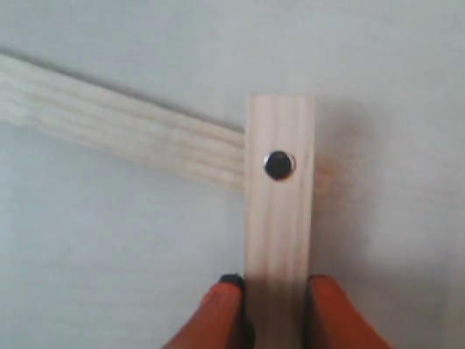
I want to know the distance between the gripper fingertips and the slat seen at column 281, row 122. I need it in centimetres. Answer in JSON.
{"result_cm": 5.2}
